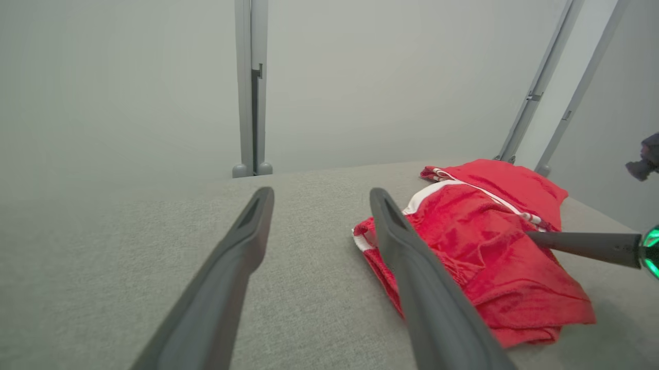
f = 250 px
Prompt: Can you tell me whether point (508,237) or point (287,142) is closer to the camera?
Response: Pretty sure it's point (508,237).

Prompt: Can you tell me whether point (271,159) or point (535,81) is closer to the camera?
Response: Pretty sure it's point (271,159).

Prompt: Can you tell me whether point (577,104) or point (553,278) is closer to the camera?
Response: Pretty sure it's point (553,278).

